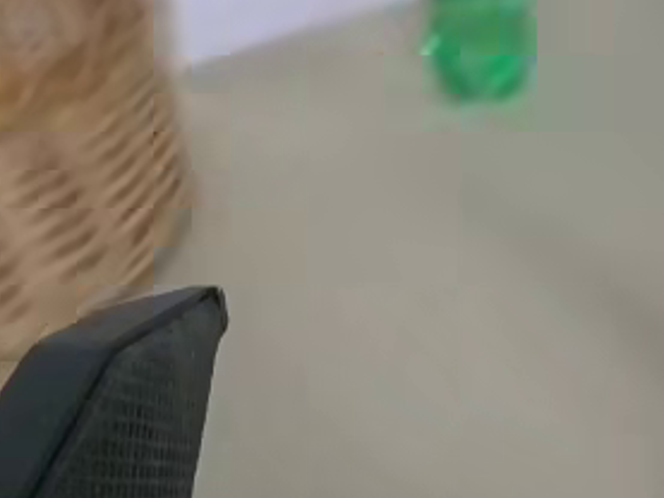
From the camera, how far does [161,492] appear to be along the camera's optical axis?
0.09 metres

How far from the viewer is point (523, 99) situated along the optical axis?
1.686 feet

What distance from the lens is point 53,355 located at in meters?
0.08

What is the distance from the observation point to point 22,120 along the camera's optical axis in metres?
0.36

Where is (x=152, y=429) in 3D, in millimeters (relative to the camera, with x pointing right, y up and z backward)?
(-15, -16, -84)

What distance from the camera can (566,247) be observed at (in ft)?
1.35

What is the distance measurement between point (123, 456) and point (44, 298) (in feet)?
1.08

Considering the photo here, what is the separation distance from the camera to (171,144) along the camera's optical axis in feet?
1.43

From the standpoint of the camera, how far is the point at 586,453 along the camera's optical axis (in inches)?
13.01

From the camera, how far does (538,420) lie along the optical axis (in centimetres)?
34.4

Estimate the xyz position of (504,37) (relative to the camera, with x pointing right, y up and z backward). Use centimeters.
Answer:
(9.1, 11.1, -49.1)

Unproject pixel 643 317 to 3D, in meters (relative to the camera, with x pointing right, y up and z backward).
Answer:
(0.127, -0.028, -0.375)

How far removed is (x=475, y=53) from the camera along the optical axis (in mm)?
498
